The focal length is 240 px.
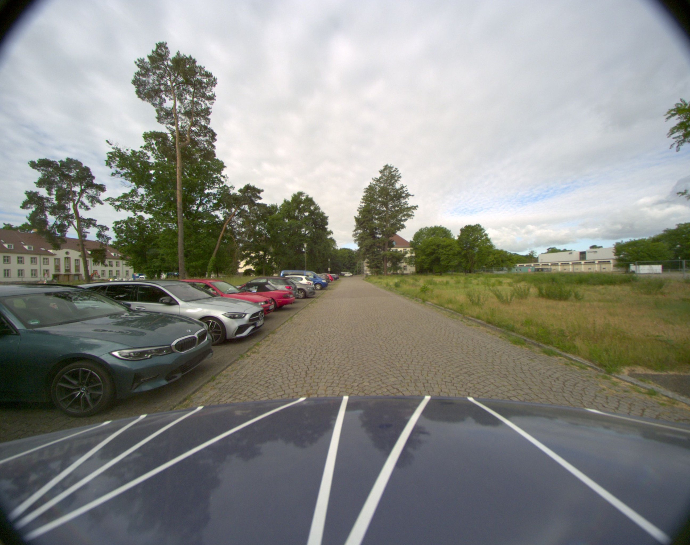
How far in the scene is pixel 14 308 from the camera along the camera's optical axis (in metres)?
3.14

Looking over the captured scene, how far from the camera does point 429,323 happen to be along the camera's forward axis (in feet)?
24.7

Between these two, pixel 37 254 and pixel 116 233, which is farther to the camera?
pixel 37 254

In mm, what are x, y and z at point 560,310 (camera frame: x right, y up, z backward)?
(7660, -1243, -8653)

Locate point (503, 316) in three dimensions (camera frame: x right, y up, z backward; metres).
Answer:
(4.96, -1.31, -7.64)

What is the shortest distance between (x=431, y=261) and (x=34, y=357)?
73184 millimetres

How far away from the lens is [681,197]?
22.3ft

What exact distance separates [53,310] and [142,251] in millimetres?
73924

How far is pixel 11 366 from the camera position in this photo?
2602 millimetres

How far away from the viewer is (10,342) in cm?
277

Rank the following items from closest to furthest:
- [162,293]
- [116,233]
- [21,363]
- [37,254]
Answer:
[21,363] < [162,293] < [116,233] < [37,254]

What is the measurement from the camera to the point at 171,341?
11.5ft

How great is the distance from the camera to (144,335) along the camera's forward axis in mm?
3463

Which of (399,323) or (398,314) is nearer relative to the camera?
(399,323)

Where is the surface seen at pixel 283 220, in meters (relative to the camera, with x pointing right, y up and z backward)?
(-15.68, 13.62, -60.63)

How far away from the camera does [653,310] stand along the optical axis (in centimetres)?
753

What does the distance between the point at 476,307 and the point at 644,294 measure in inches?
350

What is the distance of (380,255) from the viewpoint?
64.2 meters

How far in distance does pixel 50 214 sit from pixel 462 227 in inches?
2961

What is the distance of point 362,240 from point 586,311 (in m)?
57.3

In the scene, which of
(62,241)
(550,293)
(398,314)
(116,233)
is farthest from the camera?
(116,233)

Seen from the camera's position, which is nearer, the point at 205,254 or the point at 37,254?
the point at 205,254

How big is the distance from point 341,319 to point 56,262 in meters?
118
